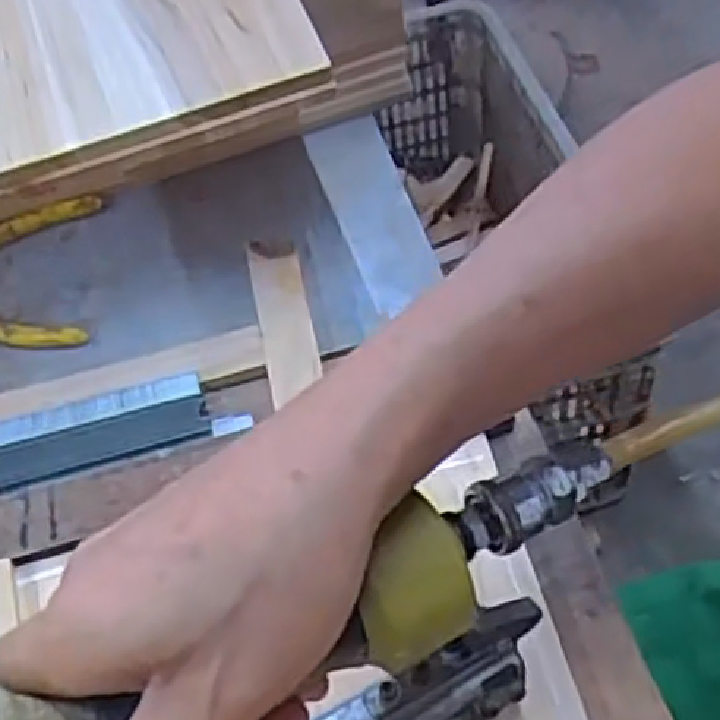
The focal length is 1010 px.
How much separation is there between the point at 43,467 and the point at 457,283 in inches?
10.70

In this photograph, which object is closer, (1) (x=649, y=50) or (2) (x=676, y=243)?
(2) (x=676, y=243)

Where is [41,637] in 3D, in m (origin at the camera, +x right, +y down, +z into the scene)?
(-0.080, 0.070, 0.253)

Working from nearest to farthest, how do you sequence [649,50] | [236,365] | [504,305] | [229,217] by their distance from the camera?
[504,305], [236,365], [229,217], [649,50]

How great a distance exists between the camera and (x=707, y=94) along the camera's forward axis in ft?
1.129

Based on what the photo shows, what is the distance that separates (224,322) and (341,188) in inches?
4.77

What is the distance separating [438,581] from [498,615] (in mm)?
86

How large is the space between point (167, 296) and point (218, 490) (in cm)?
31.3

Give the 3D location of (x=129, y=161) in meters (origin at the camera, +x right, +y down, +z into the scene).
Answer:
(-0.109, -0.094, 0.477)

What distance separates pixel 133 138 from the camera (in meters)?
0.469

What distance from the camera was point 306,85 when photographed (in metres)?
0.480

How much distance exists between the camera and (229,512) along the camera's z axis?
0.825ft

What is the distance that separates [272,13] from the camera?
517mm

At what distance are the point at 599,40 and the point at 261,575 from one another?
1590 mm

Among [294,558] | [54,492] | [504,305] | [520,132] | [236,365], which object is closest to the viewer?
[294,558]

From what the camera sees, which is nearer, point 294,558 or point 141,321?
point 294,558

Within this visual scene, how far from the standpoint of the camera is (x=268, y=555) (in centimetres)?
24.7

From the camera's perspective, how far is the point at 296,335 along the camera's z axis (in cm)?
53.0

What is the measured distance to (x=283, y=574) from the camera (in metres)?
0.248

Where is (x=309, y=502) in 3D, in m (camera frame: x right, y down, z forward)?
(-0.012, 0.035, 0.250)

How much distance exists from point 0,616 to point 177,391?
0.137 metres

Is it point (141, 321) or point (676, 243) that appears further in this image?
point (141, 321)

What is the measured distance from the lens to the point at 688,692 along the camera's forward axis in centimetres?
50.1
